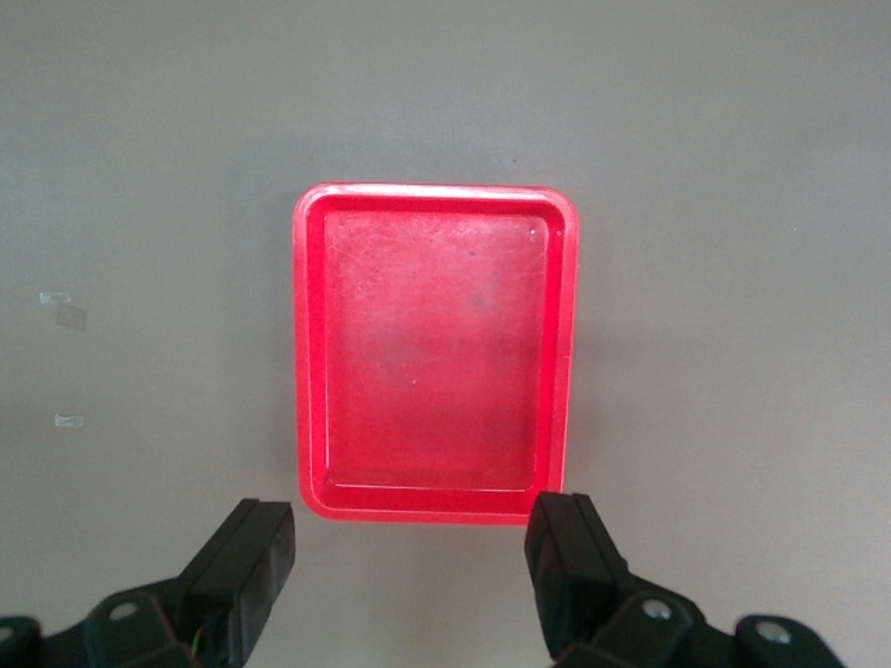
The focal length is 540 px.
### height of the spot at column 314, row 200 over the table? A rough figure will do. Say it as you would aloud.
three centimetres

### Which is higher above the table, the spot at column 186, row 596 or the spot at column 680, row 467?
the spot at column 186, row 596

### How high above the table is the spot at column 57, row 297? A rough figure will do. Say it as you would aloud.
zero centimetres

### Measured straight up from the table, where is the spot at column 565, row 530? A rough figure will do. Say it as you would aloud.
thirty-seven centimetres

